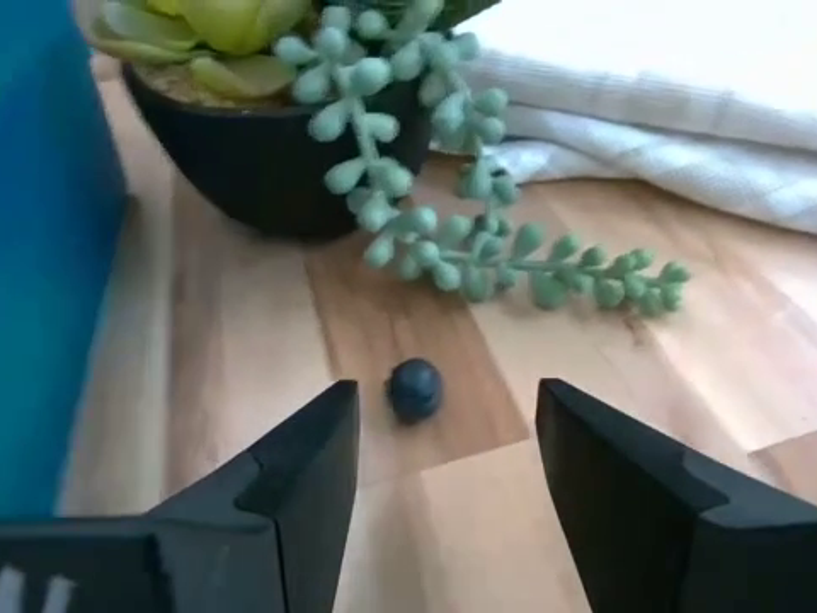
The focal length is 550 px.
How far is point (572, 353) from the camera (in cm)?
15.0
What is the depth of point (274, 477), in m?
0.067
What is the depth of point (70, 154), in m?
0.157
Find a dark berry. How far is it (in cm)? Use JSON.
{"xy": [416, 387], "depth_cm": 13.4}
